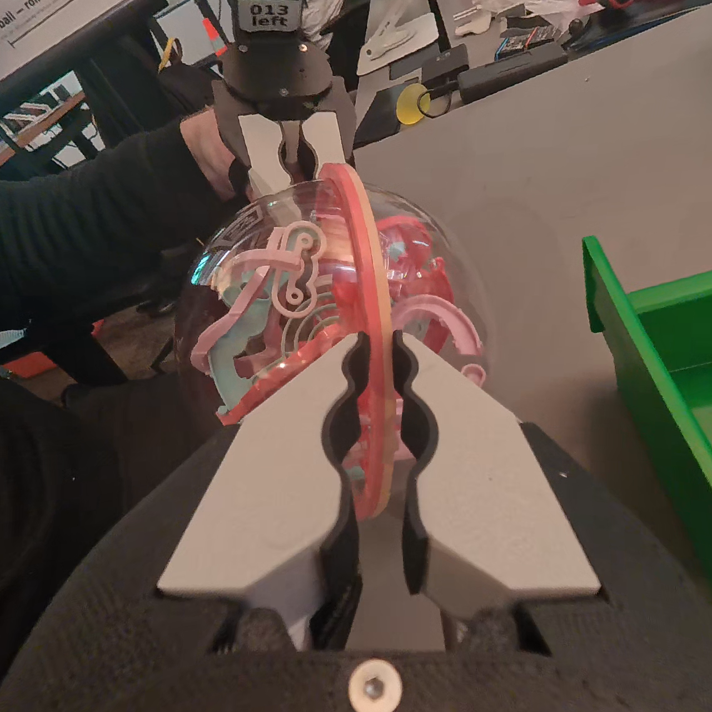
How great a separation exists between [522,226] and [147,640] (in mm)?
379

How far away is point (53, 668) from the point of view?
0.179ft

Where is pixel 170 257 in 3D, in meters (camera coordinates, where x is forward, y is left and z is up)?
(0.475, 0.186, 0.099)

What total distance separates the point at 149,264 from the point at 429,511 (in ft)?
1.468

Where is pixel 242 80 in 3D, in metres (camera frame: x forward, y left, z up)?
(0.308, 0.072, 0.178)

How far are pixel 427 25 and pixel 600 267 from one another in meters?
0.994

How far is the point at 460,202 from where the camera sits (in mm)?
432

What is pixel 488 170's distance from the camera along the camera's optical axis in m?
0.449

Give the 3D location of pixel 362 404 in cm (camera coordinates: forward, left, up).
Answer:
(15.3, -0.3, -1.7)

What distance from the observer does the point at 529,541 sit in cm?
6.7

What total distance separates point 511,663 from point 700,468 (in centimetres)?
9.3

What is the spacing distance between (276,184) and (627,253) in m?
0.239

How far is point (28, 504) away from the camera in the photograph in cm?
29.9

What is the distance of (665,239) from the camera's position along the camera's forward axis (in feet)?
0.970

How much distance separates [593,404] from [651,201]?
18.7 cm

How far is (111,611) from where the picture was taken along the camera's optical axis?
61mm

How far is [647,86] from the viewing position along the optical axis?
1.406ft

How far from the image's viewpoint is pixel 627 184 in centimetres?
34.7
